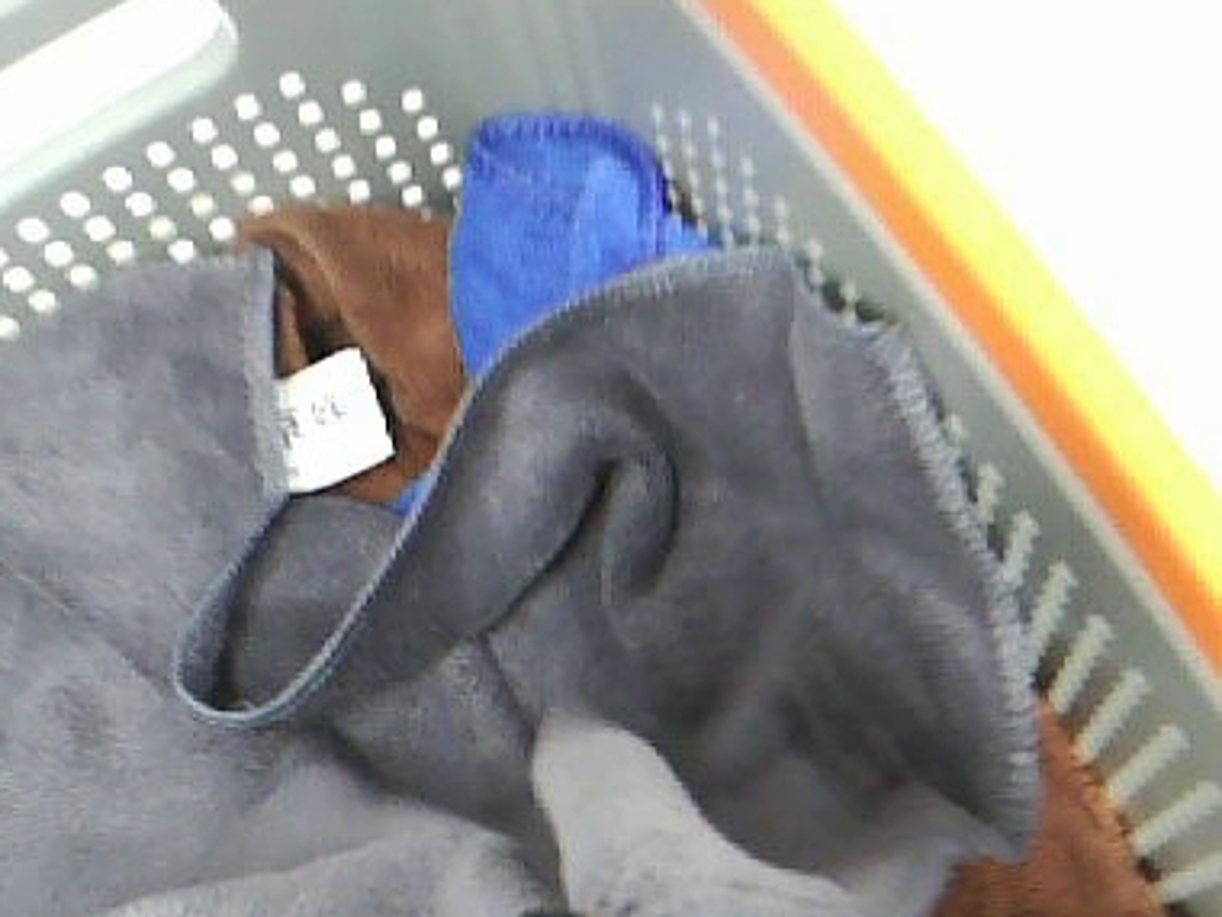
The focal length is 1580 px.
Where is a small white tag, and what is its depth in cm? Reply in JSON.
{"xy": [323, 423], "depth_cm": 35.3}
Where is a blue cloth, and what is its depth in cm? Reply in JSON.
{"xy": [557, 217], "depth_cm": 33.4}
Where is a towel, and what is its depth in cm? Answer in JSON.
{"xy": [223, 844], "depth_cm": 35.0}
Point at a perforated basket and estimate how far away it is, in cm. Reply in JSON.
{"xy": [30, 104], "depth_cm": 30.2}
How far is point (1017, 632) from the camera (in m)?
0.278
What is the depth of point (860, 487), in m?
0.294
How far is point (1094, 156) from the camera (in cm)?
42.4
